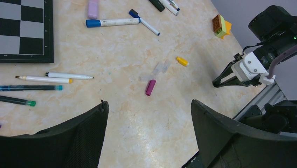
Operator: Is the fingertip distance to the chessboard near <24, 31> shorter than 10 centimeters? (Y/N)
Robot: N
